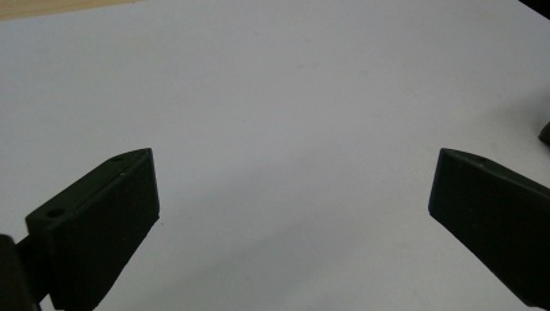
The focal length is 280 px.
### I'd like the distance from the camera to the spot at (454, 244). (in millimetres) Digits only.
226

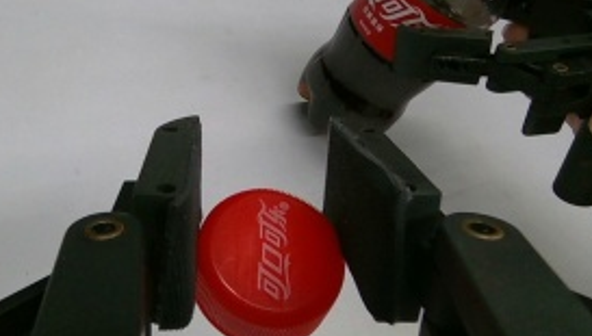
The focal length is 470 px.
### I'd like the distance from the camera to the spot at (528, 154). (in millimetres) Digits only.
421

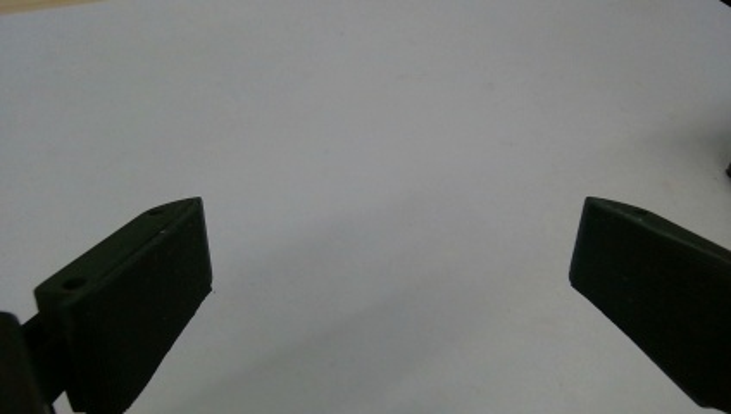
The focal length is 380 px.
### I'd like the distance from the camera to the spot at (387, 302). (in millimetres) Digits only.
207

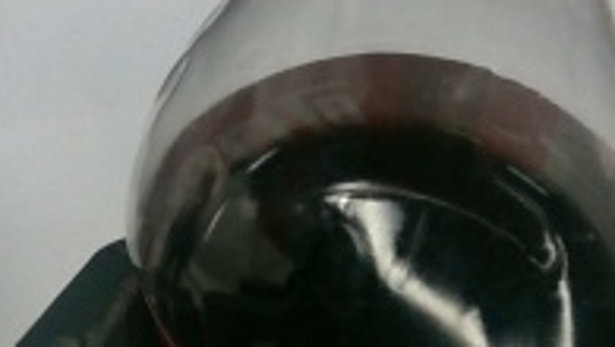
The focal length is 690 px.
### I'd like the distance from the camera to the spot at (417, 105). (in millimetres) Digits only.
66

